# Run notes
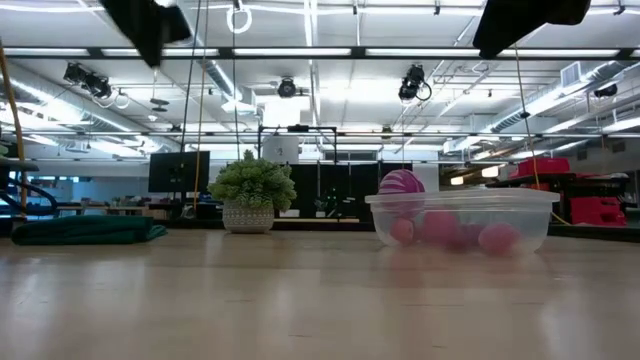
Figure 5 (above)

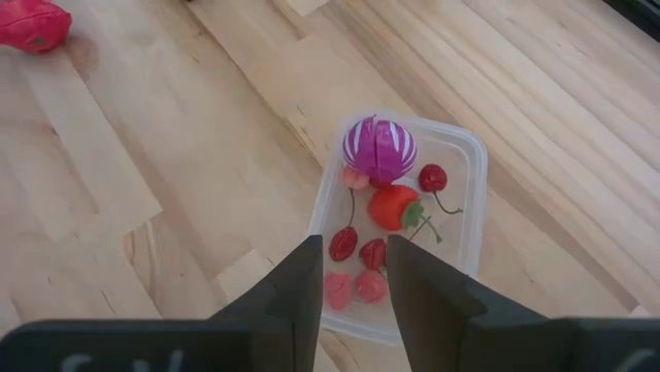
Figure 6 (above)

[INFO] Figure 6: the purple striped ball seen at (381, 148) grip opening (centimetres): 5.5
